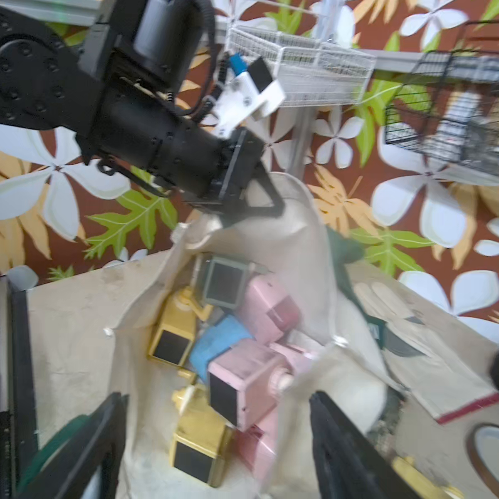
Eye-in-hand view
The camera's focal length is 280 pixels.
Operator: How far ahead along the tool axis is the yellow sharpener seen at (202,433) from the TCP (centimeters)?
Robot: About 12 centimeters.
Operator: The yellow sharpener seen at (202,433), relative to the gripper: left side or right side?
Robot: Pretty sure it's left.
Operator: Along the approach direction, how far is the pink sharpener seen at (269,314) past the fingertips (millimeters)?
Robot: The pink sharpener seen at (269,314) is 230 millimeters ahead.
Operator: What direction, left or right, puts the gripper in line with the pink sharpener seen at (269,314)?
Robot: Right!
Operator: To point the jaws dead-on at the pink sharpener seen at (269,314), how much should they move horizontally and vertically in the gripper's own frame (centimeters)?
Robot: In the end effector's frame, pointing the fingers straight at the pink sharpener seen at (269,314) calls for a shift of 7 centimeters to the right and 15 centimeters down.
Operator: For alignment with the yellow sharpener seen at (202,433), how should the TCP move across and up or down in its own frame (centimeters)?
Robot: The sideways and vertical offset from the gripper's axis to the yellow sharpener seen at (202,433) is 2 centimeters to the left and 20 centimeters down.
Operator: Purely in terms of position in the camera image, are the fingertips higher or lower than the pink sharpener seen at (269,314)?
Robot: The fingertips are lower in the camera image.
